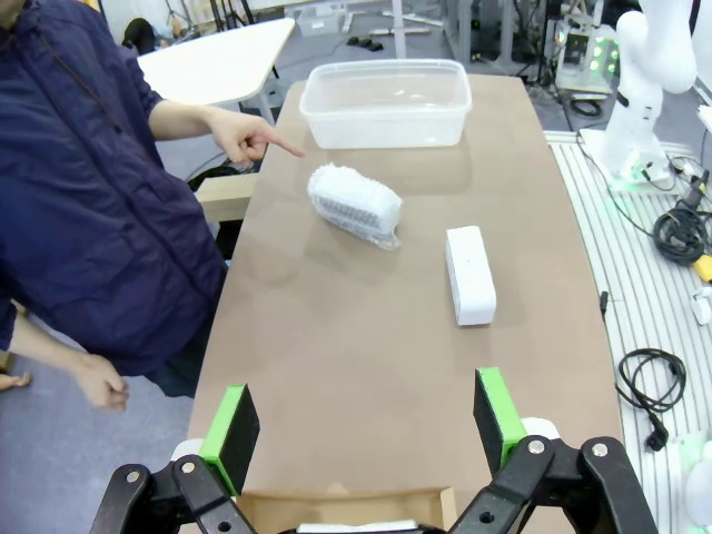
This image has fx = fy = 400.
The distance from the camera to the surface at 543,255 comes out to 23.9in.
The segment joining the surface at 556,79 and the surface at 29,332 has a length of 111.8in.
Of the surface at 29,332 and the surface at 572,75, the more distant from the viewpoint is the surface at 572,75.
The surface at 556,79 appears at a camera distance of 87.0in.
